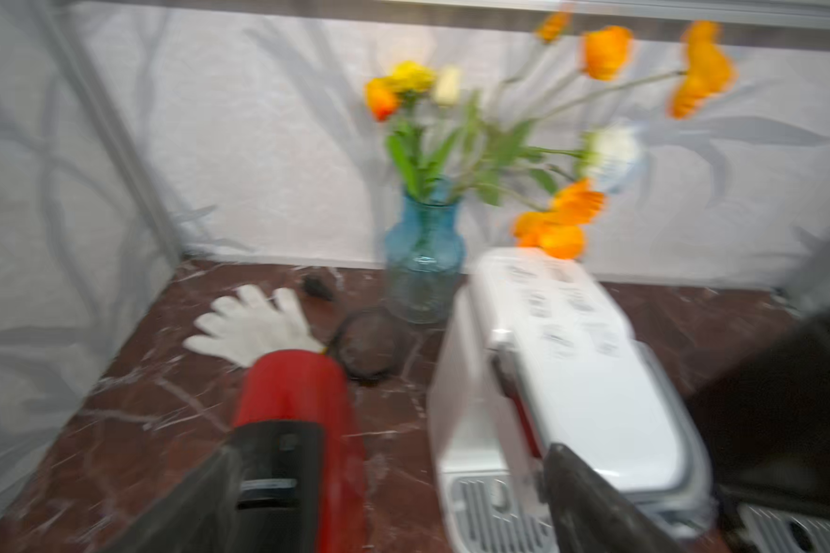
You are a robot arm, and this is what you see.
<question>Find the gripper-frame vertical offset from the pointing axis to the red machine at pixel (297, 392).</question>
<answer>Down 8 cm.</answer>
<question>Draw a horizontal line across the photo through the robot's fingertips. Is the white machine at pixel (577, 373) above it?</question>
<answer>Yes.</answer>
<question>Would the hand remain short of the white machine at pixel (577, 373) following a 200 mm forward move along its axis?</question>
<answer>No.</answer>
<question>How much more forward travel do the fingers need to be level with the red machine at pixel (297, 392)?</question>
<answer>11 cm.</answer>
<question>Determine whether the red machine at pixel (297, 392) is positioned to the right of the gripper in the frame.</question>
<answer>No.</answer>
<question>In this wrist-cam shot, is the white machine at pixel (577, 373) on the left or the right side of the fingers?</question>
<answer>Right.</answer>
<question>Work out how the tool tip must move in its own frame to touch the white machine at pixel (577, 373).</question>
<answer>Right 11 cm; down 5 cm; forward 9 cm.</answer>
